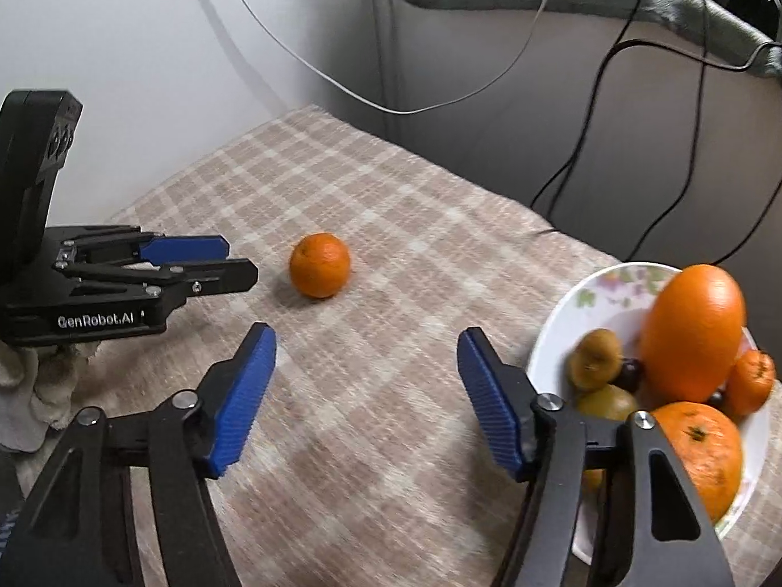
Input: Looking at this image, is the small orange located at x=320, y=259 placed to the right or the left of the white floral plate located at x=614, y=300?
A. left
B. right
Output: A
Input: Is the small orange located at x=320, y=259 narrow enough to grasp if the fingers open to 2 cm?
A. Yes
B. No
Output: B
